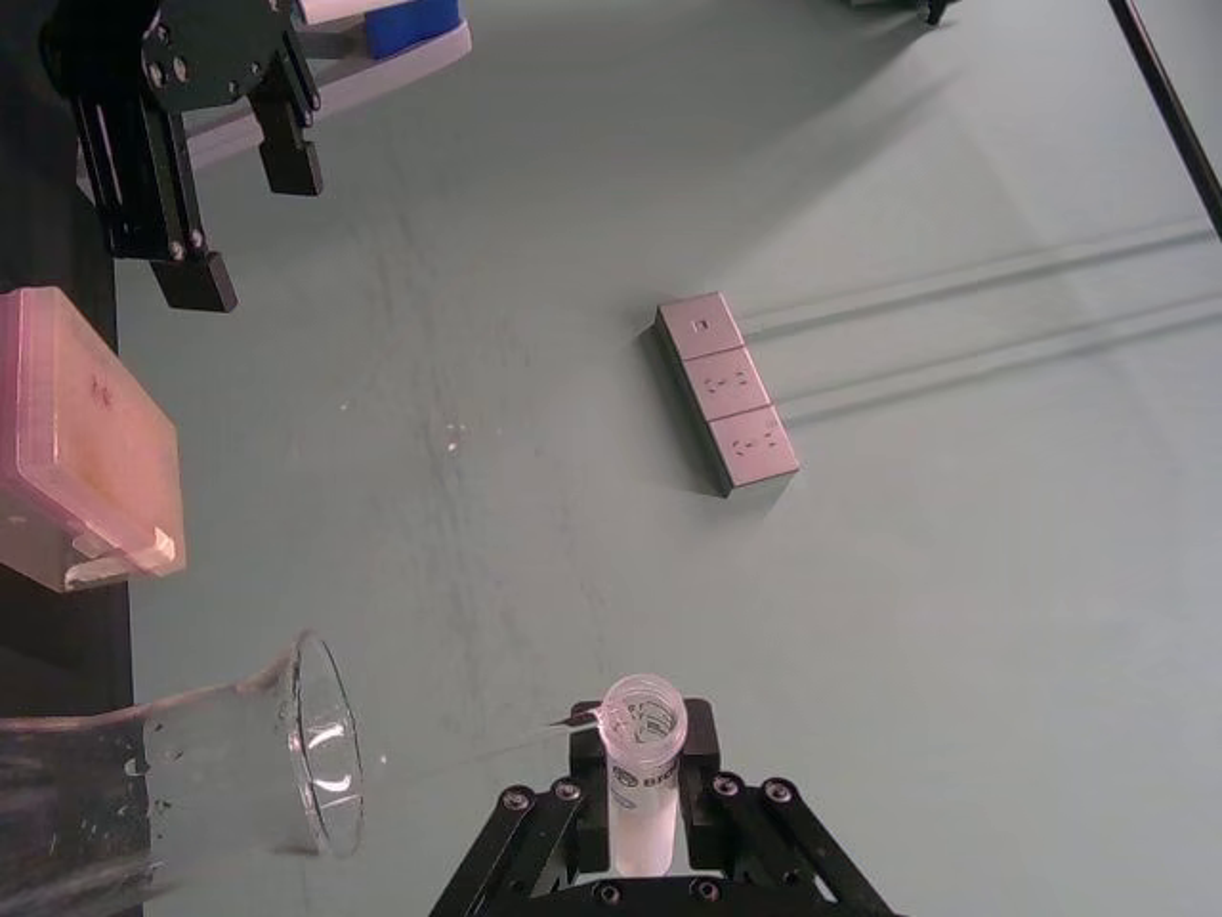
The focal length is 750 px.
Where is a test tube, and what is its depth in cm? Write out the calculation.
Pixel: (642, 715)
Edges: (608, 775), (676, 775)
Span in the image = 676 - 608 = 68 px
Actual span ≈ 1.3 cm
Distance = focal length * actual span / span in the image = 750 * 1.3 / 68 = 14.3 cm
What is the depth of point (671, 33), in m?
1.193
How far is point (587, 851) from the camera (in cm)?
13.4
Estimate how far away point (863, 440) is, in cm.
90.6
